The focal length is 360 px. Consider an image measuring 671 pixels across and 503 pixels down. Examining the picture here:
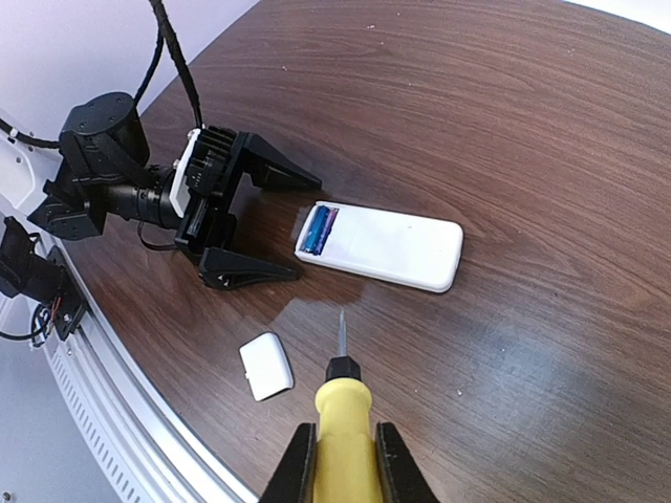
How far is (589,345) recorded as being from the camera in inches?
7.98

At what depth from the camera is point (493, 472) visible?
0.622 ft

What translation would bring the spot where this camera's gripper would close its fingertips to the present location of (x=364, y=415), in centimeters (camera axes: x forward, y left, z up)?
(0.7, -0.5, 0.5)

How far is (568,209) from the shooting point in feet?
0.819

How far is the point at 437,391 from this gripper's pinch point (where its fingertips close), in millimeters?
156

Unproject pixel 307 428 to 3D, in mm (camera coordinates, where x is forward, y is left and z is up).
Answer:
(84, 9, -46)

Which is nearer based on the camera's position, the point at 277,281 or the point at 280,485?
the point at 280,485

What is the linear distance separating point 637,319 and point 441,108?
0.267m

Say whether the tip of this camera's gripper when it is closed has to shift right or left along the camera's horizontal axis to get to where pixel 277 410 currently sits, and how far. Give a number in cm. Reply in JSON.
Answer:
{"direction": "left", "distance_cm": 5.1}

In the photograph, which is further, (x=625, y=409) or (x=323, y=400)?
(x=625, y=409)

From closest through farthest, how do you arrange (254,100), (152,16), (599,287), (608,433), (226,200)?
(608,433), (599,287), (226,200), (254,100), (152,16)

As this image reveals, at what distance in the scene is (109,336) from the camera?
13.59 inches

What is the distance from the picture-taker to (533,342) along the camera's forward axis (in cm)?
21.9

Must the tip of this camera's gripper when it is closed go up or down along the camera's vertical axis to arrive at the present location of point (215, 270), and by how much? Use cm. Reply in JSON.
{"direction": "up", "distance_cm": 3.8}

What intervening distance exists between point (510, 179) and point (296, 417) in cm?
26.1

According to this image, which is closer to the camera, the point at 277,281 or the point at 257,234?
the point at 277,281

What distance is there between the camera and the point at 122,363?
32.3 centimetres

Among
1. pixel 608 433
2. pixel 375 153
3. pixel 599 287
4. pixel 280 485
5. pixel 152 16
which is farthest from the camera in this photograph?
pixel 152 16

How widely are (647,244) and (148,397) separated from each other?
0.469m

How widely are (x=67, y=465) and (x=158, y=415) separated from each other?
189 millimetres

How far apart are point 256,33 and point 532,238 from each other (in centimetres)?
58.0

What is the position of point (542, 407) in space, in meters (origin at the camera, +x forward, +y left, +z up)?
(0.198, -0.136, -0.106)

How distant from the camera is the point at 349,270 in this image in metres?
0.280

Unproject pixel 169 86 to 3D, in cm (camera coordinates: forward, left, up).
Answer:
(57.5, 32.6, 31.0)

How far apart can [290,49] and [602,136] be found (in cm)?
43.8

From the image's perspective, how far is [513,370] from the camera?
216mm

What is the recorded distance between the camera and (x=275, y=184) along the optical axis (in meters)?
0.344
